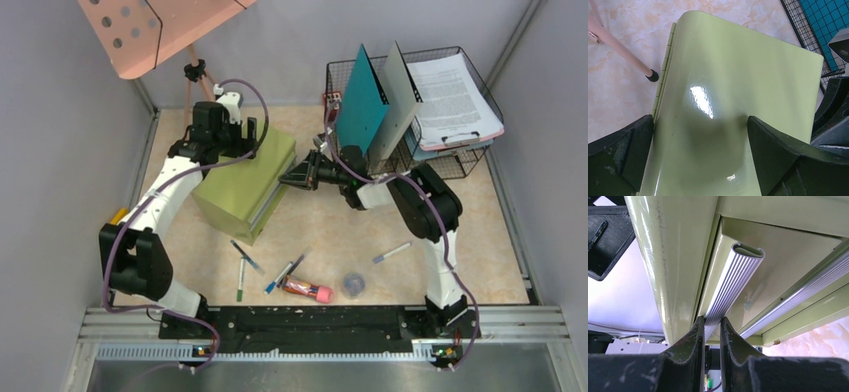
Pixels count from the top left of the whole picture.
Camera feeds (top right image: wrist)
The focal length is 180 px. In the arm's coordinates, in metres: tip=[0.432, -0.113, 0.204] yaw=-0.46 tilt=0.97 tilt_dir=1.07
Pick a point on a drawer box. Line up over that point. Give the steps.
Drawer box: pixel (727, 73)
Where the gripper would land: (699, 120)
Error right in the picture ≈ 0.022 m
Error up in the picture ≈ 0.038 m
Picture right, in the arm's axes = (cos(yaw), sin(yaw)) = (cos(-0.46), sin(-0.46)) = (0.896, -0.444)
Picture up, in the arm's axes = (-sin(yaw), cos(yaw)) = (0.444, 0.896)
Move = error right · picture right + error up · picture up = 0.022 · (0.896, -0.444) + 0.038 · (0.444, 0.896) = (0.037, 0.024) m
Goal = tip + move = (0.432, -0.113) + (0.037, 0.024) = (0.469, -0.089) m
Distance to move = √(0.037² + 0.024²) = 0.044 m
Already lined up (within 0.02 m)? 0.044 ≥ 0.02, so no
